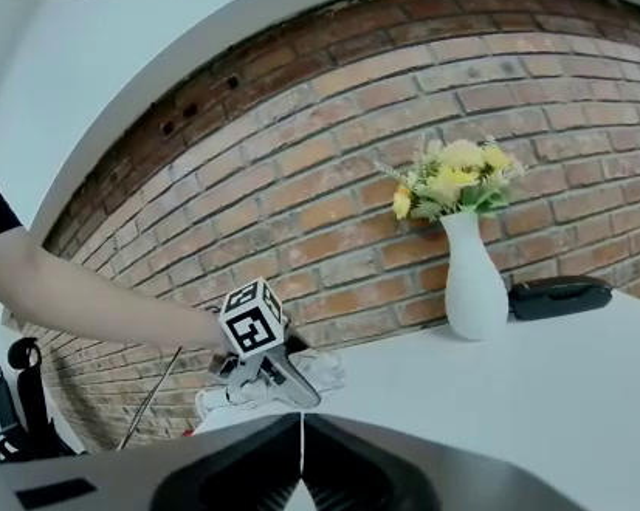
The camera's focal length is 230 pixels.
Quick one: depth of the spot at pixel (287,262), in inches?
18.2 inches.
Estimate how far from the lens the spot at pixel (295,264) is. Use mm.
461 millimetres.
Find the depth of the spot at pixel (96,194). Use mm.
556 millimetres.
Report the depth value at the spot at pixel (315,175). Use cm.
43.4 centimetres.
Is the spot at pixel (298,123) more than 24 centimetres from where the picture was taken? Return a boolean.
True
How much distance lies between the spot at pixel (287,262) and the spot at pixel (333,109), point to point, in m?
0.306 metres.
